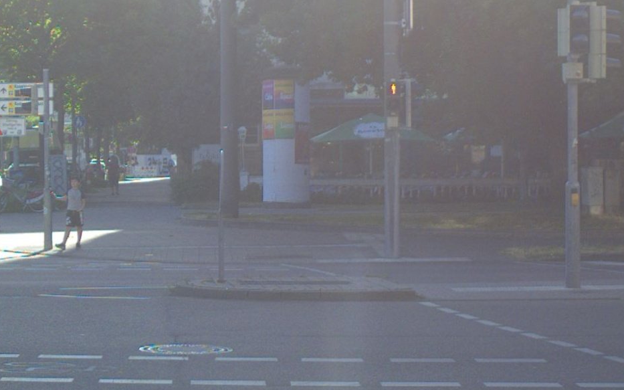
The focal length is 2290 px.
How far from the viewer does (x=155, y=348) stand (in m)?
19.0

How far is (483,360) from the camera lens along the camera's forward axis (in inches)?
726

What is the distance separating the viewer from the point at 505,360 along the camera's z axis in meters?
18.4

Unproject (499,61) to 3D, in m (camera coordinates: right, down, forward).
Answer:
(3.87, -2.74, 47.70)

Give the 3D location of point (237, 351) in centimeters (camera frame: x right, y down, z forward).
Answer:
(-61, 128, 1885)

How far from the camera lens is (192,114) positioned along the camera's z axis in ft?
239

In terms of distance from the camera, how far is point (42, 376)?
1684 cm

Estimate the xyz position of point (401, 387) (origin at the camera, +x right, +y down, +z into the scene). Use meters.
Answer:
(0.64, 1.37, 16.41)

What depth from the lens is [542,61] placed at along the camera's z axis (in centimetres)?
4465

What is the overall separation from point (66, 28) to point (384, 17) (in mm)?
34431

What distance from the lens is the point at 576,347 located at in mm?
19607

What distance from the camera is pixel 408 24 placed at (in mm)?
40700

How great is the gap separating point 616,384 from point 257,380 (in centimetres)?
262

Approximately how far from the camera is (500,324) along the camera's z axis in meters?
21.6
